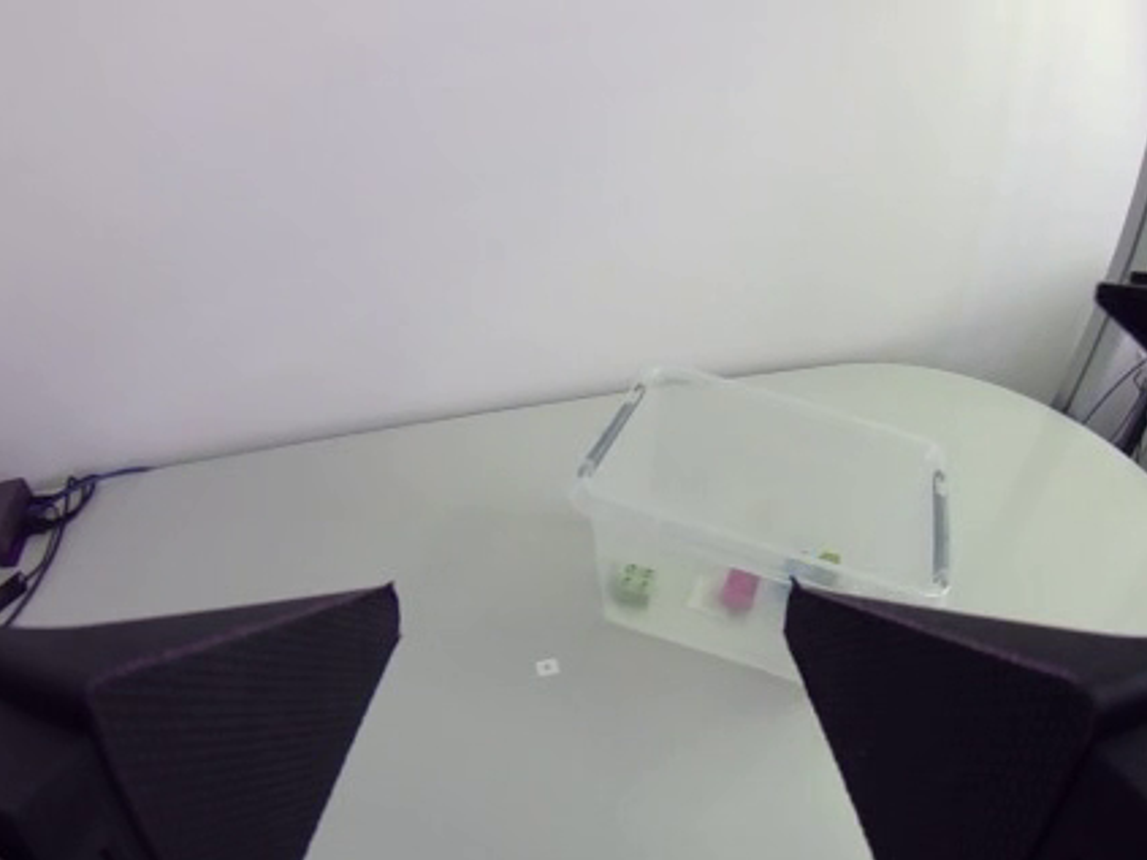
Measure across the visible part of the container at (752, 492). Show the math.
Real size ≈ 23.3 cm
Edge pixels: (725, 656), (803, 401)
Apparent size = √((803 - 725)² + (656 - 401)²) = 267 px
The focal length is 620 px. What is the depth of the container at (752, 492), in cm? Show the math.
Depth = focal length × real size / apparent size = 620 × 23.3 / 267 = 54.1 cm
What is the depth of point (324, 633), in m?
0.08
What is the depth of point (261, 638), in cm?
6.3
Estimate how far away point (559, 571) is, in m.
0.60
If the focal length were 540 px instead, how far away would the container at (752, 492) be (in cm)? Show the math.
Depth = focal length × real size / apparent size = 540 × 23.3 / 267 = 47.1 cm
